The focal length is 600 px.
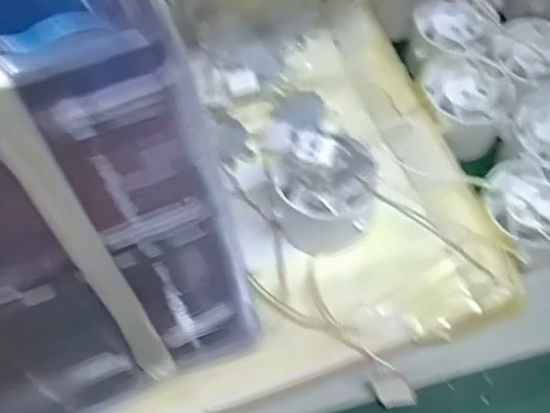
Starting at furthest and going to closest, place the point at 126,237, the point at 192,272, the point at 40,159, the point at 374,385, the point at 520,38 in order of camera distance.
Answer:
the point at 520,38, the point at 374,385, the point at 192,272, the point at 126,237, the point at 40,159

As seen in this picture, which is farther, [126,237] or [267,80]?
[267,80]

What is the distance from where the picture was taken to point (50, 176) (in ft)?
0.438

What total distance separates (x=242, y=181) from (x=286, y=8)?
122 mm

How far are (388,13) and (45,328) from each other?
0.926 ft

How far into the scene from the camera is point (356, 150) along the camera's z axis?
0.895 ft

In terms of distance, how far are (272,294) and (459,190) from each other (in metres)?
0.105

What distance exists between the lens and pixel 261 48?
0.357 m

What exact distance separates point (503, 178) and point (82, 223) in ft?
0.728

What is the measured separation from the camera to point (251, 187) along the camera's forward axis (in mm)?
312

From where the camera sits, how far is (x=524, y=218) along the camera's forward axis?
29.0 cm

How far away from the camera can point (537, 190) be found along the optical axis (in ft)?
0.995

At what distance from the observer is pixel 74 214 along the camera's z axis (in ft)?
0.475

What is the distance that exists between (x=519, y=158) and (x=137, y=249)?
22.5cm

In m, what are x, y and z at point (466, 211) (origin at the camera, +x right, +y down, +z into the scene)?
(0.093, 0.002, 0.289)

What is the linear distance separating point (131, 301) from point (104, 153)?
6.1 cm

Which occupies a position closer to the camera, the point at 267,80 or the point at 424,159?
the point at 424,159

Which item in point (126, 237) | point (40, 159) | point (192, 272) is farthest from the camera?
point (192, 272)

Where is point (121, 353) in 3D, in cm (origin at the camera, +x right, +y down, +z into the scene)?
(-5.3, 5.1, 21.0)

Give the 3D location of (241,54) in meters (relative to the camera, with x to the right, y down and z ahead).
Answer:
(-0.019, -0.088, 0.356)

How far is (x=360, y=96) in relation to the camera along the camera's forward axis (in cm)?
33.5

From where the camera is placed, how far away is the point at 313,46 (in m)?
0.354

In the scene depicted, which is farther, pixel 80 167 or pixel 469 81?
pixel 469 81
